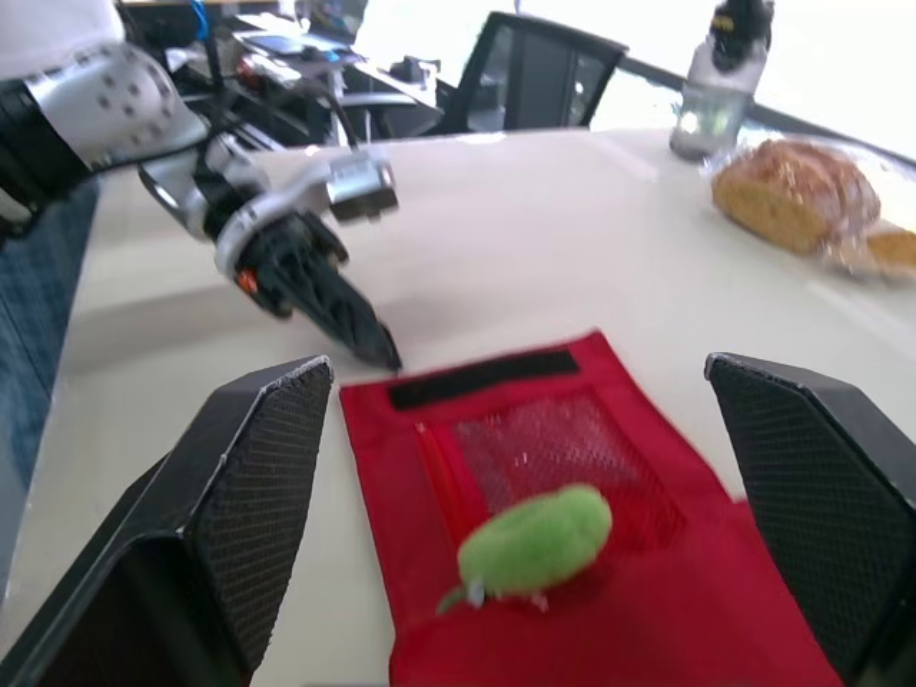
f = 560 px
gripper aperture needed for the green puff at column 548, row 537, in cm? 3.3 centimeters
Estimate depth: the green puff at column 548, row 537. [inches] I'd estimate 8.3 inches.
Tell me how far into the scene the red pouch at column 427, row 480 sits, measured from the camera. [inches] 11.0 inches.
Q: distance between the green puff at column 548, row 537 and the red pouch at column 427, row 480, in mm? Approximately 85 millimeters.
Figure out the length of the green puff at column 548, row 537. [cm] It measures roughly 6.6 centimeters.
